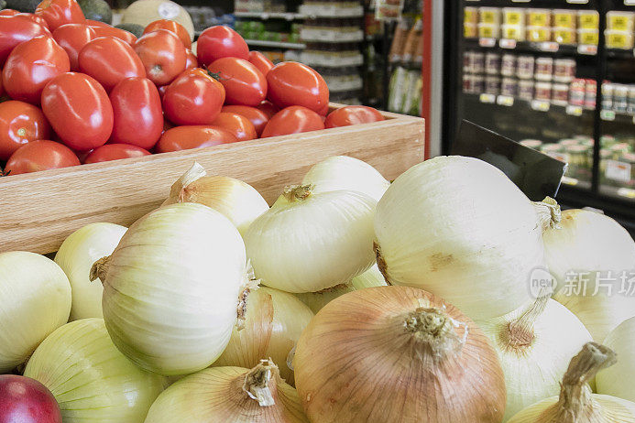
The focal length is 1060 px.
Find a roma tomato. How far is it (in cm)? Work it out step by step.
Pixel: (78, 111)
Edges: (56, 77), (101, 146)
Size in the image = √((101 - 56)² + (146 - 77)²) = 82 px
Physical size ≈ 6.6 cm
Distance from the camera = focal length · physical size / size in the image = 1060 · 6.6 / 82 = 85.3 cm
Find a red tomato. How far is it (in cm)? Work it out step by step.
Pixel: (193, 138)
Edges: (158, 142), (232, 134)
Size in the image = √((232 - 158)² + (142 - 134)²) = 74 px
Physical size ≈ 6.3 cm
Distance from the camera = focal length · physical size / size in the image = 1060 · 6.3 / 74 = 90.2 cm
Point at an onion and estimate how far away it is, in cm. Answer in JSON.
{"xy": [399, 384], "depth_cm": 52.6}
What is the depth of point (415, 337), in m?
0.526
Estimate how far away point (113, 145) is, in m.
0.877
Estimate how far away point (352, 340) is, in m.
0.535
